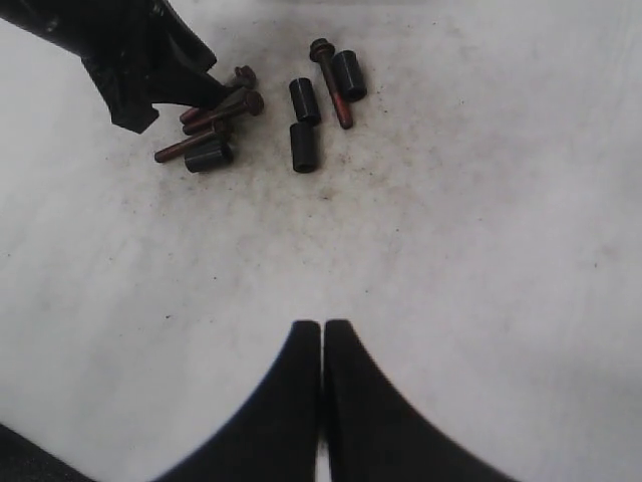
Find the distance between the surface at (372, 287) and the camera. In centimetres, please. 32.4 centimetres
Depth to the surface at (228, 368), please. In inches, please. 13.6 inches
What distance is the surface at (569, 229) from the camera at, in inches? 11.4 inches
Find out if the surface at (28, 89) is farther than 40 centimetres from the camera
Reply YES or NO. YES
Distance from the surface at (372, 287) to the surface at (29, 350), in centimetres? 30.1 centimetres
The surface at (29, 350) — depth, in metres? 0.416 metres
